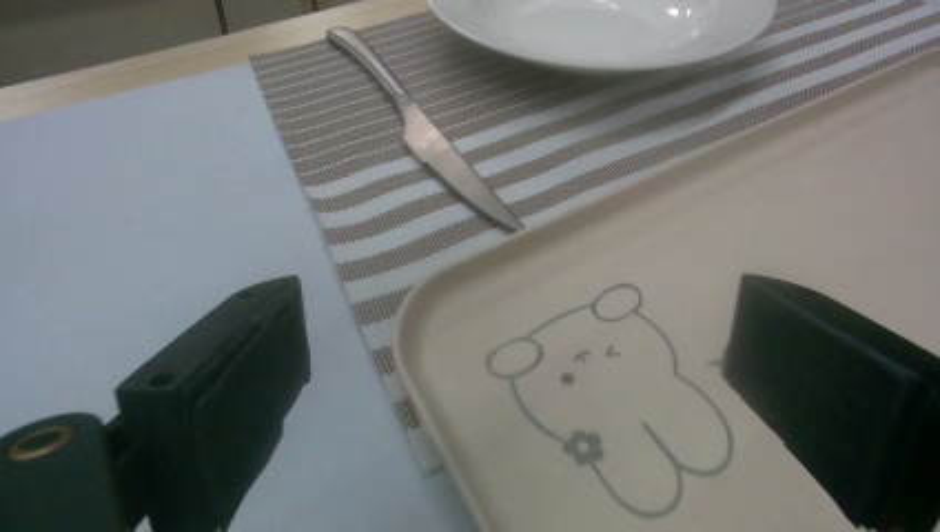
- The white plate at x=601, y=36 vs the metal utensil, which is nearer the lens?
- The metal utensil is closest.
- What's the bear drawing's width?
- I'd say 7.2cm.
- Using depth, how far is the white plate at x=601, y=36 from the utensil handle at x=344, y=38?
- Approximately 17.1cm.
